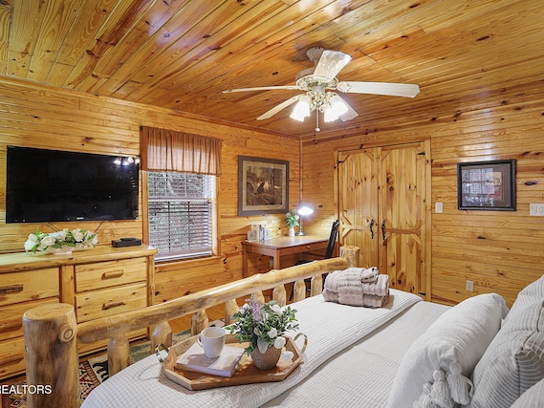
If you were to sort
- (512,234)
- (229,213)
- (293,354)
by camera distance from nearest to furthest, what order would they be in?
(293,354), (512,234), (229,213)

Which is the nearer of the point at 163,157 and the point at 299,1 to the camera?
the point at 299,1

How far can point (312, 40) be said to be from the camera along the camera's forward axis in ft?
6.87

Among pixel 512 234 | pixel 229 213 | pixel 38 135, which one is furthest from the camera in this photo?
pixel 229 213

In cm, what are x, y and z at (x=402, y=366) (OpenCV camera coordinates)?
(44, 55, 106)

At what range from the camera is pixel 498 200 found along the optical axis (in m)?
3.46

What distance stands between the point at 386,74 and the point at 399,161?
1818 millimetres

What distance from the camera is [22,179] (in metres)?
2.73

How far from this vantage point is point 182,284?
381 centimetres

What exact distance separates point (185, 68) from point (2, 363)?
263 cm

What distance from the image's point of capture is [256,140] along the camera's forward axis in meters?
4.67

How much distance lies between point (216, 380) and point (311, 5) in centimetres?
188

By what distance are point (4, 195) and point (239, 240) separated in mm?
2600

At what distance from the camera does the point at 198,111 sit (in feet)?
12.4

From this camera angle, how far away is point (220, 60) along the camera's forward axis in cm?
238

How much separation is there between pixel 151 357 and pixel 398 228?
365 centimetres

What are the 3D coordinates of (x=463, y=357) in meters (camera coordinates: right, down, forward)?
(0.60, 0.48, 0.98)

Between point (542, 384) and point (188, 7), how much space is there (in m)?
2.09

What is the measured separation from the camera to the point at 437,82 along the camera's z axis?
2.90 meters

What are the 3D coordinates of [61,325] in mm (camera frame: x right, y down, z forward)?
(-771, 445, 1154)

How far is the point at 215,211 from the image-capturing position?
164 inches

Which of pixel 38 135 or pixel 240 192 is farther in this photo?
pixel 240 192

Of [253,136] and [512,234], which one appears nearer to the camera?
[512,234]
